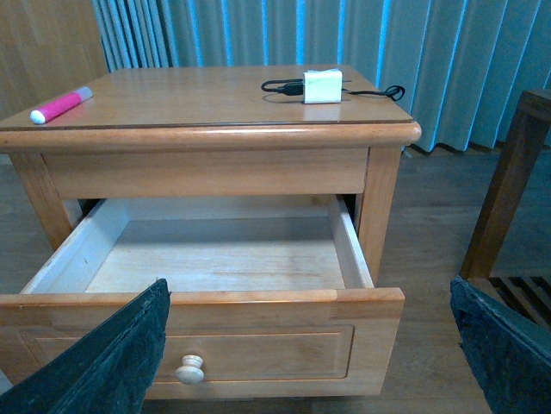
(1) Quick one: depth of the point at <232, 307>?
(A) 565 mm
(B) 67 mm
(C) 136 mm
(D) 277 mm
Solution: D
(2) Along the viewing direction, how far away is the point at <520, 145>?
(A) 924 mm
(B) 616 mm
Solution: B
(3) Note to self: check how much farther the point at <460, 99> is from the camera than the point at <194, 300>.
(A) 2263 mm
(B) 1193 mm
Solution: B
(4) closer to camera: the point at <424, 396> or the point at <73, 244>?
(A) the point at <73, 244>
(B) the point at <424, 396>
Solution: A
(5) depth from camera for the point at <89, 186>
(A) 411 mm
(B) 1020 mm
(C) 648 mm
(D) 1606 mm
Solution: A
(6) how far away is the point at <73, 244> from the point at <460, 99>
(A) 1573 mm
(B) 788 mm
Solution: A
